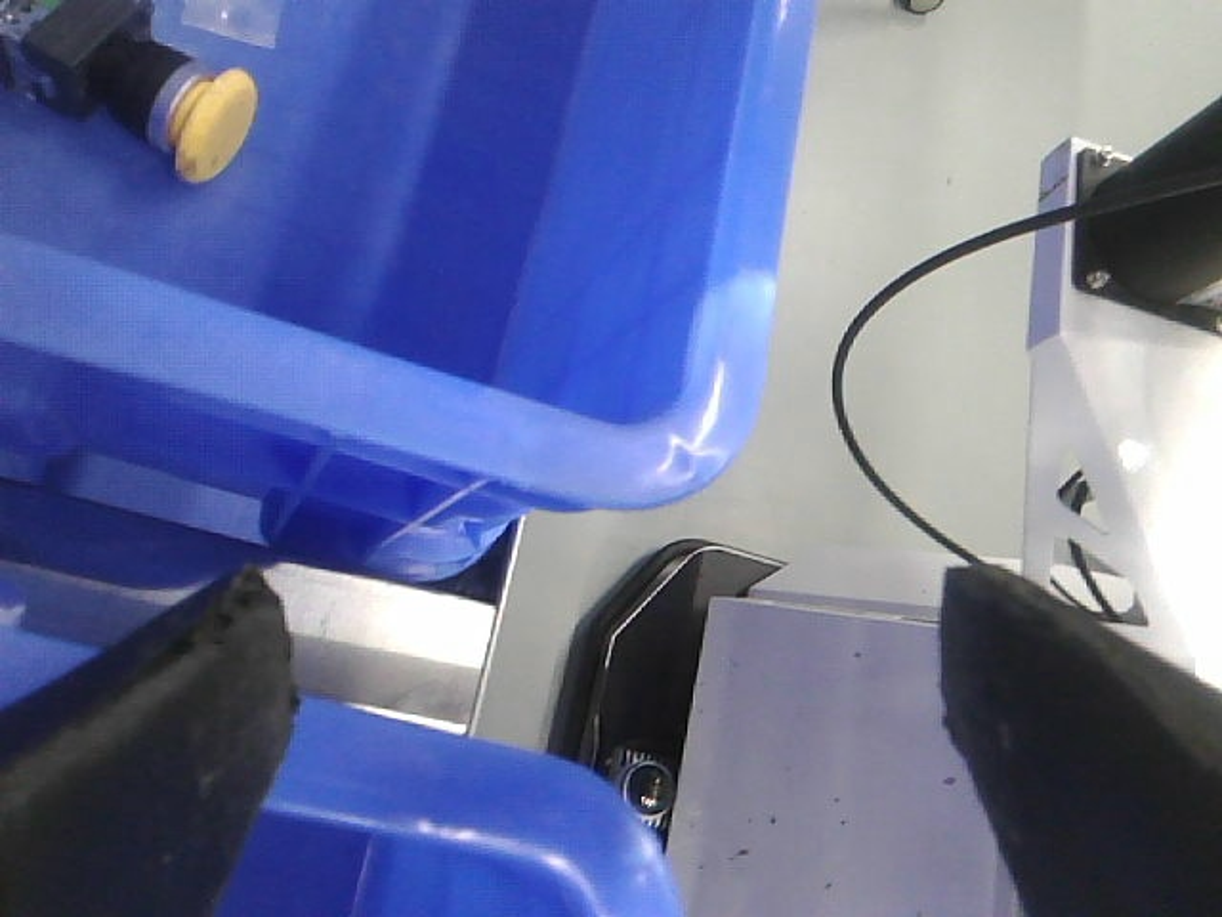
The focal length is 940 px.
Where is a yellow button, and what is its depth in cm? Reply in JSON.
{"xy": [214, 115], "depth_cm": 28.3}
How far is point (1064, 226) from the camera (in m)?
0.443
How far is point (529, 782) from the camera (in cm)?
14.6
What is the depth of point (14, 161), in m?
0.272
